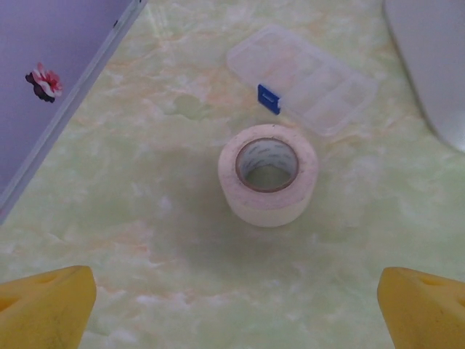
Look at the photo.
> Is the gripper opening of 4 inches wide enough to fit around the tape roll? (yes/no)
yes
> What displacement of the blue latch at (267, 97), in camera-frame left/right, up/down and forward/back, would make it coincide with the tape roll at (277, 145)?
right: 0.1 inches, then down: 1.8 inches, then back: 1.7 inches
